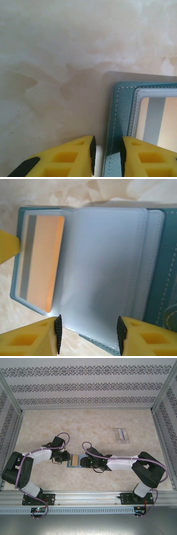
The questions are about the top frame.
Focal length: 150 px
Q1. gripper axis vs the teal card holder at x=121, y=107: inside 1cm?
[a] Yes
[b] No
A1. [b]

